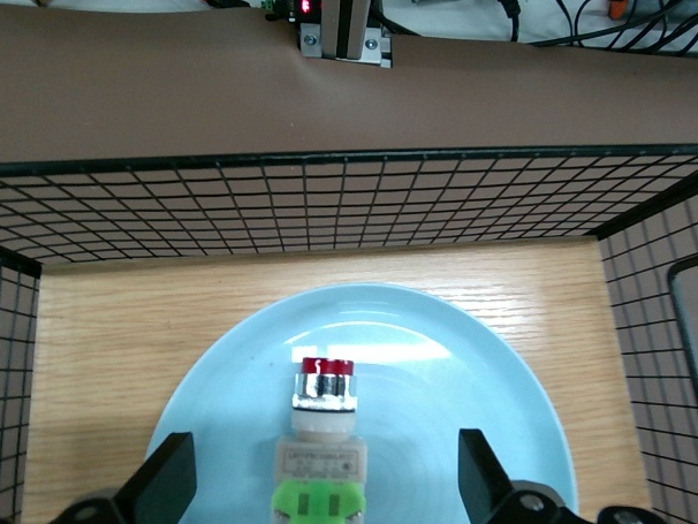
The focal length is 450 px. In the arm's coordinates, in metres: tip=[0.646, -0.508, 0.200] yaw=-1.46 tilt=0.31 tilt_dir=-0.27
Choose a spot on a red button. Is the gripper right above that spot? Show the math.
Red button: at (321, 435)
Spot straight below the gripper: (326, 431)
Offset right in the image ≈ -0.002 m
Offset up in the image ≈ -0.002 m
Image right, in the arm's axes = (cos(yaw), sin(yaw)) = (cos(-1.46), sin(-1.46)) = (0.111, -0.994)
Image up, in the arm's axes = (-sin(yaw), cos(yaw)) = (0.994, 0.111)
Move = offset right × image right + offset up × image up = -0.002 × (0.111, -0.994) + (-0.002) × (0.994, 0.111) = (-0.002, 0.002) m
Target = tip + move = (0.646, -0.508) + (-0.002, 0.002) = (0.644, -0.506) m
Length of the move = √((-0.002)² + 0.002²) = 0.003 m
Lined up (within 0.02 m)? 0.003 < 0.02, so yes
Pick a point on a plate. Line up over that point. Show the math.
Plate: at (480, 371)
Spot straight below the gripper: (326, 431)
Offset right in the image ≈ 0.076 m
Offset up in the image ≈ 0.023 m
Image right, in the arm's axes = (cos(yaw), sin(yaw)) = (cos(-1.46), sin(-1.46)) = (0.111, -0.994)
Image up, in the arm's axes = (-sin(yaw), cos(yaw)) = (0.994, 0.111)
Move = offset right × image right + offset up × image up = 0.076 × (0.111, -0.994) + 0.023 × (0.994, 0.111) = (0.031, -0.073) m
Target = tip + move = (0.646, -0.508) + (0.031, -0.073) = (0.677, -0.581) m
Length of the move = √(0.031² + (-0.073)²) = 0.079 m
Already lined up (within 0.02 m)? 0.079 ≥ 0.02, so no
